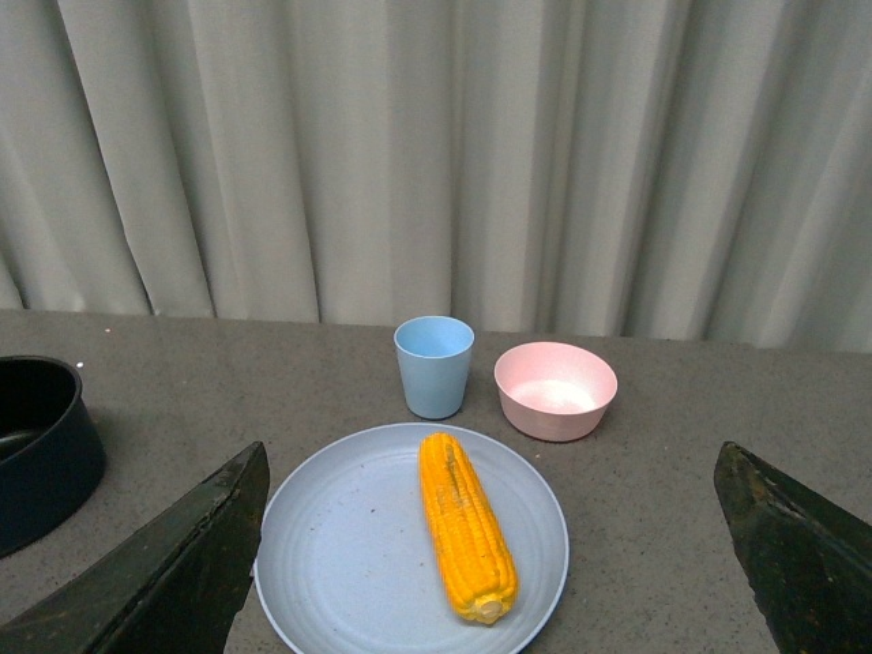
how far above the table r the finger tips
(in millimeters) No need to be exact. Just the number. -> 286
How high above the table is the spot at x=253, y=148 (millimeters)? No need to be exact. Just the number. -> 234
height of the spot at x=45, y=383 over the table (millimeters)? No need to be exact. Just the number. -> 66
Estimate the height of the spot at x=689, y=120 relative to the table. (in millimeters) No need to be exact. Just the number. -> 261
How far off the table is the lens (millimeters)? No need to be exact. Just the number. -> 356
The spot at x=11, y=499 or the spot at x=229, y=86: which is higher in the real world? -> spot at x=229, y=86
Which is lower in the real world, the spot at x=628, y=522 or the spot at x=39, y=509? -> spot at x=628, y=522
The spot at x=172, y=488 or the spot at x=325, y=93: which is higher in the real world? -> spot at x=325, y=93
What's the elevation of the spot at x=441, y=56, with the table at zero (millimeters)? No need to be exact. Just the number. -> 323
